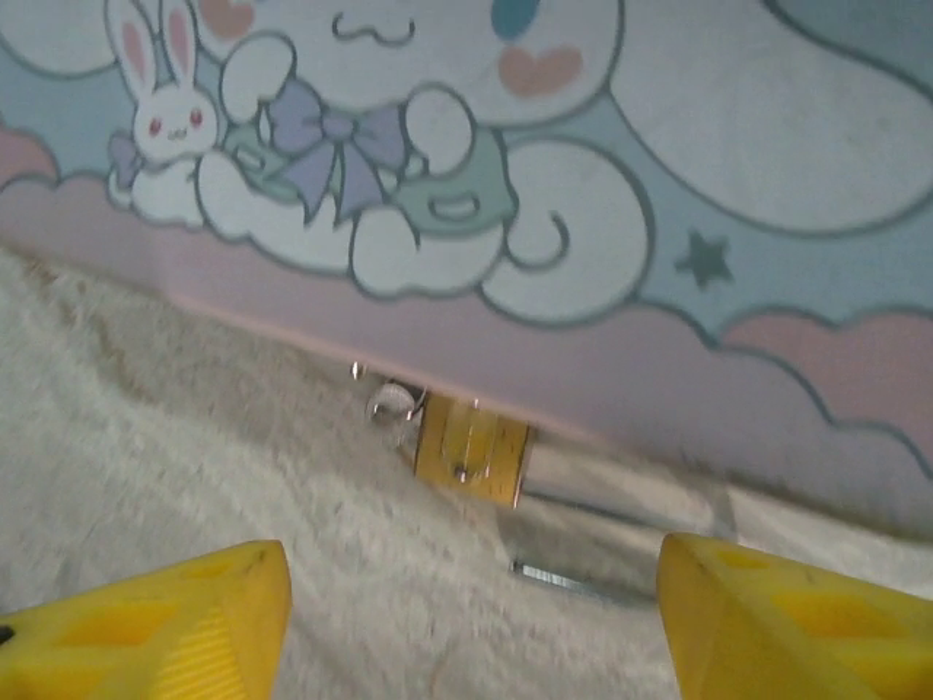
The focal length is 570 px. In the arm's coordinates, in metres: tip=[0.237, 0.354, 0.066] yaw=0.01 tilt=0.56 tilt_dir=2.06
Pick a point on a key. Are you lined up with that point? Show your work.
Key: pixel (563, 581)
Going straight down, the gripper lands at: (529, 503)
Error right in the image ≈ 0.008 m
Error up in the image ≈ -0.018 m
Image right, in the arm's axes = (cos(yaw), sin(yaw)) = (cos(0.01), sin(0.01)) = (1.000, 0.010)
Image up, in the arm's axes = (-sin(yaw), cos(yaw)) = (-0.010, 1.000)
Move = error right · image right + error up · image up = 0.008 · (1.000, 0.010) + (-0.018) · (-0.010, 1.000) = (0.008, -0.018) m
Target = tip + move = (0.237, 0.354) + (0.008, -0.018) = (0.245, 0.336) m
Length of the move = √(0.008² + (-0.018)²) = 0.01970 m
Lined up (within 0.02 m)? 0.01970 < 0.02, so yes
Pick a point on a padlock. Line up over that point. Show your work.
Padlock: pixel (470, 452)
Going straight down, the gripper lands at: (529, 503)
Error right in the image ≈ -0.011 m
Error up in the image ≈ 0.014 m
Image right, in the arm's axes = (cos(yaw), sin(yaw)) = (cos(0.01), sin(0.01)) = (1.000, 0.010)
Image up, in the arm's axes = (-sin(yaw), cos(yaw)) = (-0.010, 1.000)
Move = error right · image right + error up · image up = -0.011 · (1.000, 0.010) + 0.014 · (-0.010, 1.000) = (-0.011, 0.014) m
Target = tip + move = (0.237, 0.354) + (-0.011, 0.014) = (0.226, 0.368) m
Length of the move = √((-0.011)² + 0.014²) = 0.018 m
Already lined up (within 0.02 m)? 0.018 < 0.02, so yes
